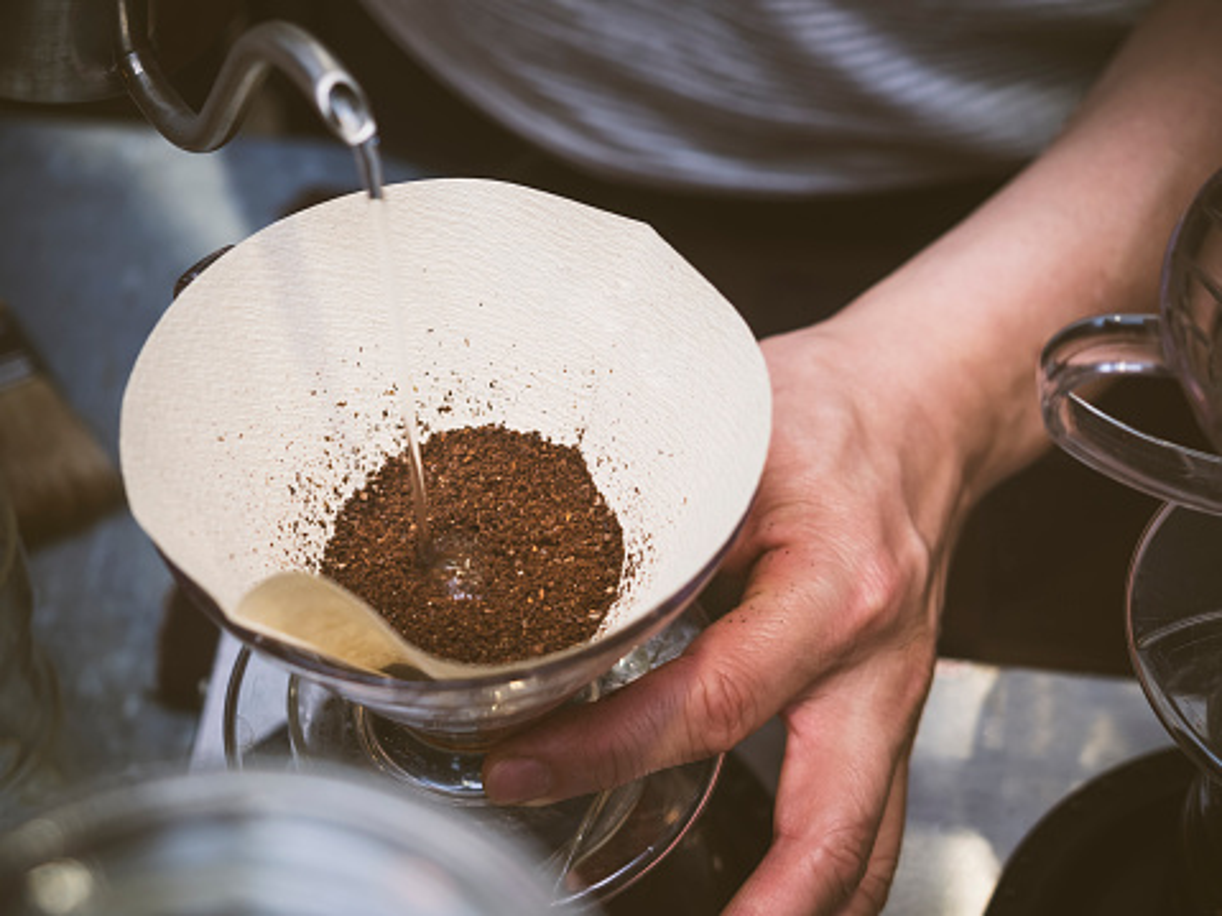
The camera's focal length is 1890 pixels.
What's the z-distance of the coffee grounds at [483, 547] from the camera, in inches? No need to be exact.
I'd estimate 14 in.
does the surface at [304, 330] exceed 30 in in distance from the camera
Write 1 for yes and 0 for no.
0
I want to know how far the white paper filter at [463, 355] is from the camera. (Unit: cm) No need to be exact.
37 cm.
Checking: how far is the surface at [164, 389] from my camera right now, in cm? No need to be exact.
The surface at [164, 389] sits about 33 cm away.
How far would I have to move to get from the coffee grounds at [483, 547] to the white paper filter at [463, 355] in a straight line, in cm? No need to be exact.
Close to 4 cm.
